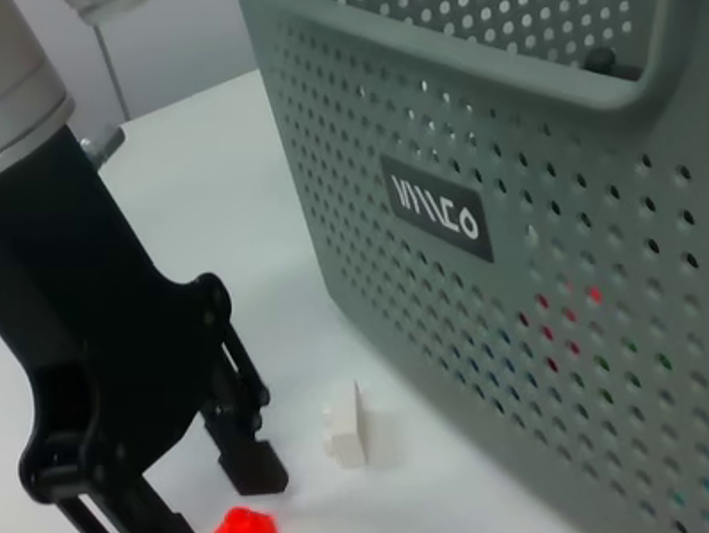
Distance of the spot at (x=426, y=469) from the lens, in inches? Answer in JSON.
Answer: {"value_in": 14.6}
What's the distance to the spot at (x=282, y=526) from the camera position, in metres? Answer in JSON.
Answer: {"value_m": 0.364}
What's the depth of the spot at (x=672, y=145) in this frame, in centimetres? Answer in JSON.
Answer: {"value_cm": 21.2}
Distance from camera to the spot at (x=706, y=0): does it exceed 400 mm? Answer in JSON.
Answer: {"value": false}
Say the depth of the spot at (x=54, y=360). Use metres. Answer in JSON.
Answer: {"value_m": 0.286}
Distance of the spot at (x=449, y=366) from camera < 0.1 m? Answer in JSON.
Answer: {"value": false}
